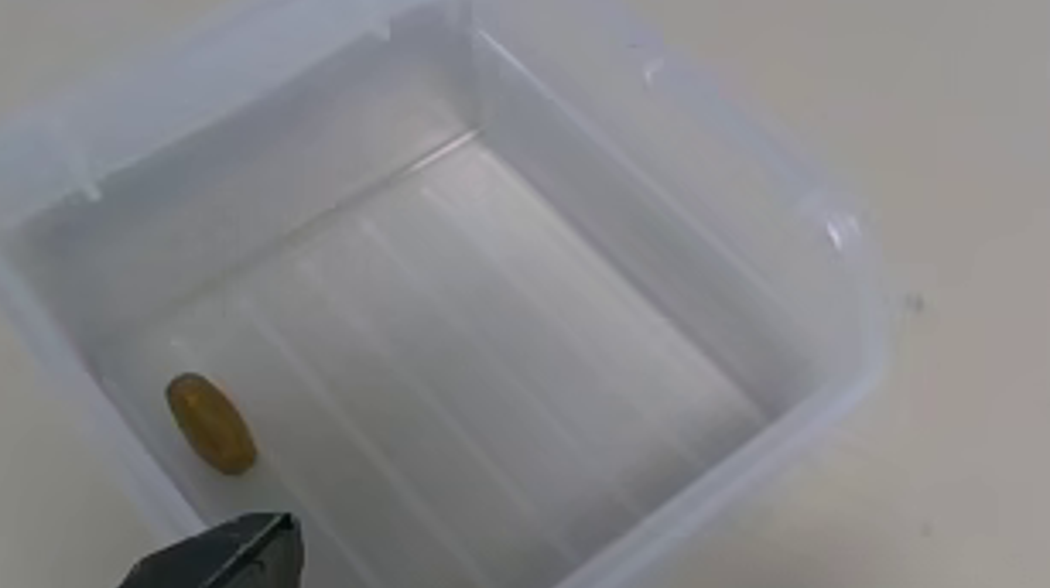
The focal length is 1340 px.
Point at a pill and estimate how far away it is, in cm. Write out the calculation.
Pixel: (203, 411)
Endpoints: (170, 383), (249, 463)
Apparent size = √((249 − 170)² + (463 − 383)²) = 112 px
Real size ≈ 1.9 cm
Distance from the camera = focal length × real size / apparent size = 1340 × 1.9 / 112 = 22.7 cm
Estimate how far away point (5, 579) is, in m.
0.220
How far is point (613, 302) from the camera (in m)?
0.250
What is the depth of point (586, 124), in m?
0.254
